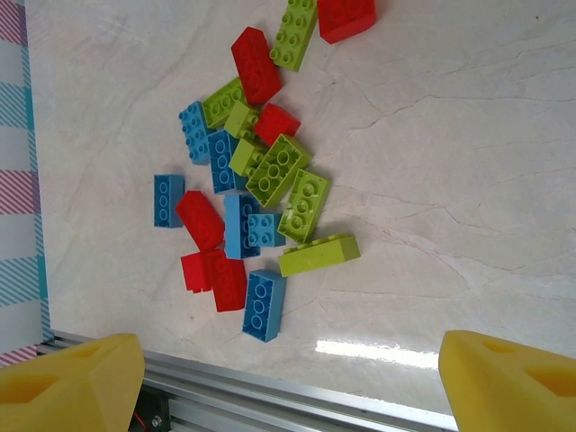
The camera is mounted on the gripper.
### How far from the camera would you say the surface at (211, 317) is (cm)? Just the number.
41.3

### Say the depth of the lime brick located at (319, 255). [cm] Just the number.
29.3

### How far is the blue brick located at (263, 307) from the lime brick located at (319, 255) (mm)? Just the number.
88

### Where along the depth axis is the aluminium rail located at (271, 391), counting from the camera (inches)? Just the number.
14.7

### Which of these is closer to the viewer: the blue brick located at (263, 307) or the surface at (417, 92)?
surface at (417, 92)

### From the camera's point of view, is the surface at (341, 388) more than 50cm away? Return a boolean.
false

